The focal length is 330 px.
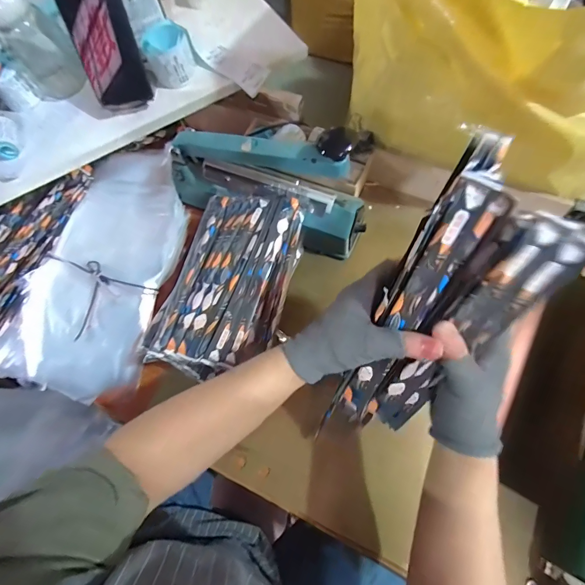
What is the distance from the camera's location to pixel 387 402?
336 mm

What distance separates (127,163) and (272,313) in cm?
41.4

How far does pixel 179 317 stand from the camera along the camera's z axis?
41.6cm

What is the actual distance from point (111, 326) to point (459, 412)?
47.0 centimetres

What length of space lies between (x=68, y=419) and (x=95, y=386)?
0.375 metres

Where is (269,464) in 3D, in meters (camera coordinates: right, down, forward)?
(-0.030, 0.225, 0.434)

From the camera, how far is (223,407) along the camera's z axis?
30.3cm

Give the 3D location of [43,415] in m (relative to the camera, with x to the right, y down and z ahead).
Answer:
(-0.526, 0.260, 0.702)

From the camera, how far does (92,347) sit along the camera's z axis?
493 mm

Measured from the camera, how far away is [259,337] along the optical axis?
427mm

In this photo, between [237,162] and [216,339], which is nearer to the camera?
[216,339]

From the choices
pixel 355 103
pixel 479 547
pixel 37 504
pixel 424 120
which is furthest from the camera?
pixel 355 103

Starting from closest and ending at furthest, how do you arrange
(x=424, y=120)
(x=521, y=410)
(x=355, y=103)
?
(x=424, y=120) < (x=355, y=103) < (x=521, y=410)

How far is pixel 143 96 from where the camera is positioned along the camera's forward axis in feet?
1.643

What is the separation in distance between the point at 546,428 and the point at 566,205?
325 mm

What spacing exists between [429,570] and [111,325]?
484 mm

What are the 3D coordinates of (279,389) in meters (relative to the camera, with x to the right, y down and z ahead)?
(-0.013, 0.092, 0.316)

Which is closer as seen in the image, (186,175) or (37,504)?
(37,504)

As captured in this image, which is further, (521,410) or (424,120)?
(521,410)

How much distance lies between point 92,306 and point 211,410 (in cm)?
31.7

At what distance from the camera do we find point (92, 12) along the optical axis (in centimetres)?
42.2

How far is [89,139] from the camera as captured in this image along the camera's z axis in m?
0.497

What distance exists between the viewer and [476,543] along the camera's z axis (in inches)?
10.63
